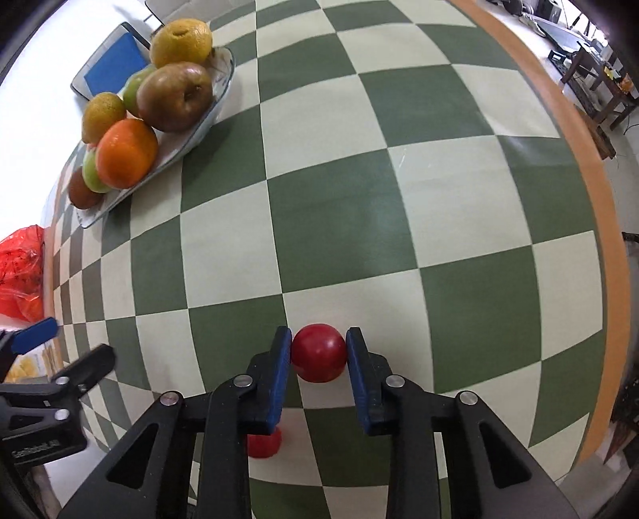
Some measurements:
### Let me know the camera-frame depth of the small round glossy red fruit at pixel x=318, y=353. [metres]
0.106m

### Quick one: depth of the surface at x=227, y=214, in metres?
0.157m

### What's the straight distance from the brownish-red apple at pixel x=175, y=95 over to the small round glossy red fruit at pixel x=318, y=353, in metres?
0.197m

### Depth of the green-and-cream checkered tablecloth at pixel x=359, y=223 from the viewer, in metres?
0.134m

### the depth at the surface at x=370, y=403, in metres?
0.066m

